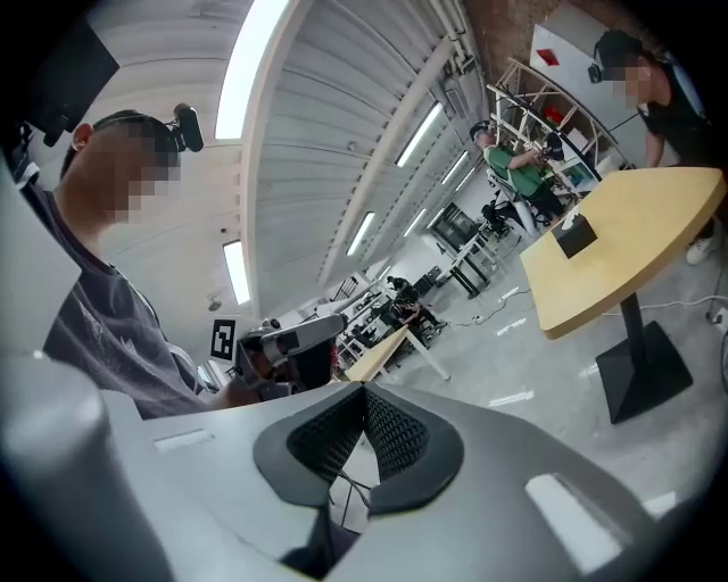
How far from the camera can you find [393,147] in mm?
2378

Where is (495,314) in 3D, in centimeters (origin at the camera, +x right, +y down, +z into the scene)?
(162.5, 22.9, 184.1)

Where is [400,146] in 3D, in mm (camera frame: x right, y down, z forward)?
(653, -2702, 2493)

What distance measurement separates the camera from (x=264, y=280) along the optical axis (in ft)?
9.361

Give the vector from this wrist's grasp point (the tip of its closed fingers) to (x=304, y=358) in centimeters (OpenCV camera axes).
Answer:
(-7.6, 3.3, 11.5)

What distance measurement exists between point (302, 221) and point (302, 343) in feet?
9.002

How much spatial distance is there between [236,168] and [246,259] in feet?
3.728

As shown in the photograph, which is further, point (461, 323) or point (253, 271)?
point (461, 323)

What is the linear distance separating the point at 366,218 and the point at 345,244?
2.793 feet

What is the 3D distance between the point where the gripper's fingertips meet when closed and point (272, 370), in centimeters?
14.2

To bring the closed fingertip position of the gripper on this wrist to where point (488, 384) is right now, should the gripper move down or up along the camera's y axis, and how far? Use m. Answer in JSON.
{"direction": "down", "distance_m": 0.649}

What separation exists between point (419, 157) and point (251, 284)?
13.792 ft

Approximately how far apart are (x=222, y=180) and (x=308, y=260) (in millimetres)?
2384

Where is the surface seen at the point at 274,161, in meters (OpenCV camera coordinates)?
(-0.949, -1.416, 1.427)

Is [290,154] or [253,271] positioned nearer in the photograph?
[290,154]

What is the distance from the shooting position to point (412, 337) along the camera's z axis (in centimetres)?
170.4

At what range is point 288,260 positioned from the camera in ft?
9.800

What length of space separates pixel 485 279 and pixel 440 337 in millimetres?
1448

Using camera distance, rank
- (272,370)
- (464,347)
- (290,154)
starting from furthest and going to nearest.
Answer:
(464,347) → (290,154) → (272,370)

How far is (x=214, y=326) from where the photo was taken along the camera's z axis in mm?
185

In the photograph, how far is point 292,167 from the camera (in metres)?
1.642

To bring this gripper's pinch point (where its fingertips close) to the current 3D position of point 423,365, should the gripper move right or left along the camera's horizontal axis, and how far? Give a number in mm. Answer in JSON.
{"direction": "right", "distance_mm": 886}

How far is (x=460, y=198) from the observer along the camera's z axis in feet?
15.352

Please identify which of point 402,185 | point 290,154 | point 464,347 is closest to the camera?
point 290,154

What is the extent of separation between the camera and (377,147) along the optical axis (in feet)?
7.131

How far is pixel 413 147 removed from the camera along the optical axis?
2.162 metres

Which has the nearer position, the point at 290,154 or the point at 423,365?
the point at 290,154
